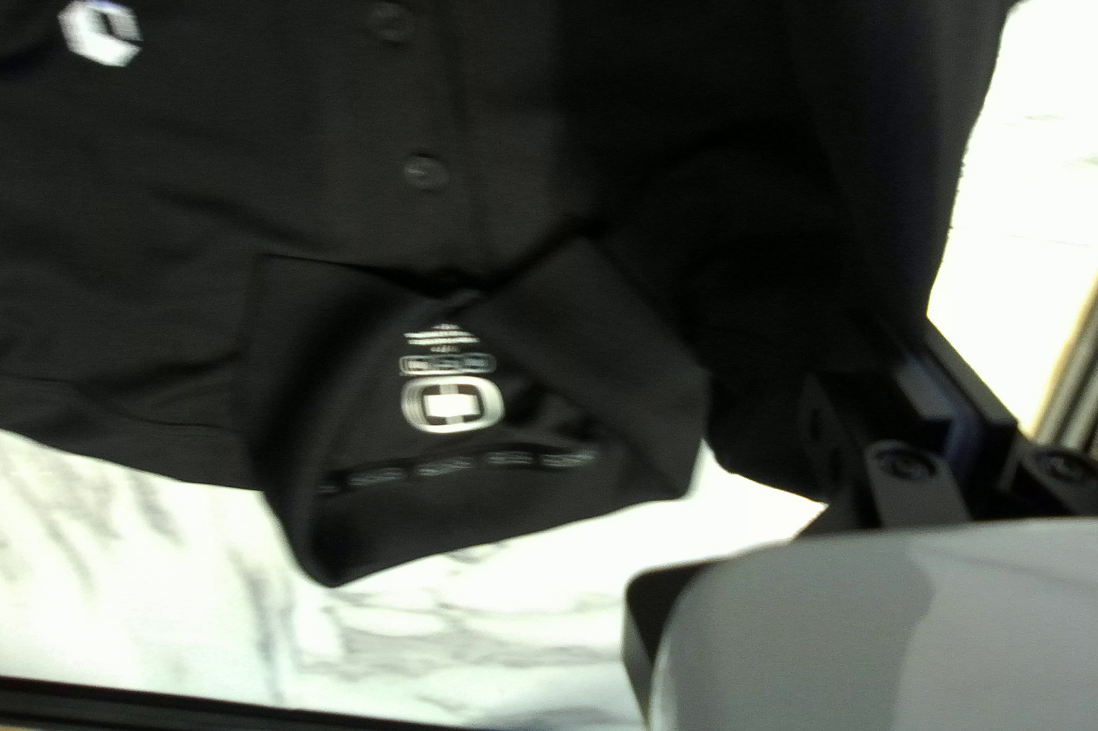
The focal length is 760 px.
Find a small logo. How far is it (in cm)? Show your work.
Location: (97, 22)
Endpoints: (59, 17), (130, 40)
Size in pixels = √((130 − 59)² + (40 − 17)²) = 75 px
Actual size ≈ 2.3 cm
Depth = focal length × actual size ÷ size in pixels = 760 × 2.3 ÷ 75 = 23.3 cm
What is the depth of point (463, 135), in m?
0.255
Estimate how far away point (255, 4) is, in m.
0.245
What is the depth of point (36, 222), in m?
0.285
